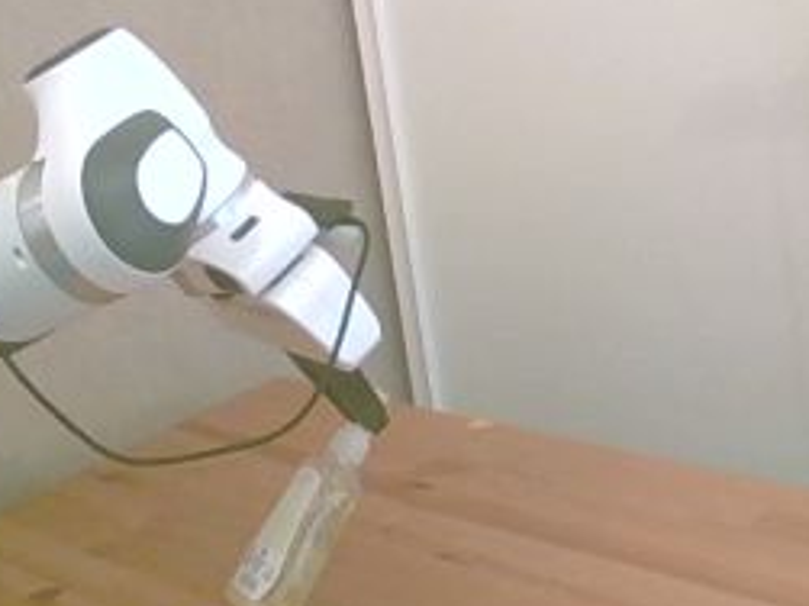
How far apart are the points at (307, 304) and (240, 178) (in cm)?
9.8
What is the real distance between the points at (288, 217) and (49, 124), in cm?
15.5
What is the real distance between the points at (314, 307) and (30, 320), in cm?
16.9
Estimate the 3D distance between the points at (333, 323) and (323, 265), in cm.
3.7
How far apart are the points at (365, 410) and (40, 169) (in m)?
0.308
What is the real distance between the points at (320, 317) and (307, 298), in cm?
1.5
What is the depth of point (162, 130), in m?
0.753
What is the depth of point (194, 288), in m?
0.843
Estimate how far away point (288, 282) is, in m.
0.803
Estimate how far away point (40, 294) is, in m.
0.737
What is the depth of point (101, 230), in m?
0.707
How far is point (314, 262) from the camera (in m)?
0.810
